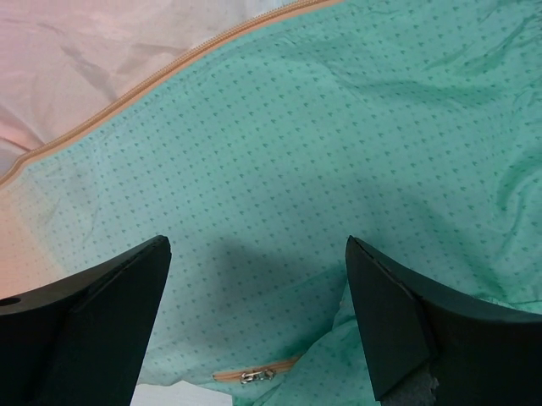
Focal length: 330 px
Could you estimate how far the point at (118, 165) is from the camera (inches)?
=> 8.1 inches.
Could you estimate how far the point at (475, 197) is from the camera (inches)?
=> 6.4 inches.
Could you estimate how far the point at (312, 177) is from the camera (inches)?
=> 7.1 inches.
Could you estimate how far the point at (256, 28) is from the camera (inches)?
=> 7.2 inches.
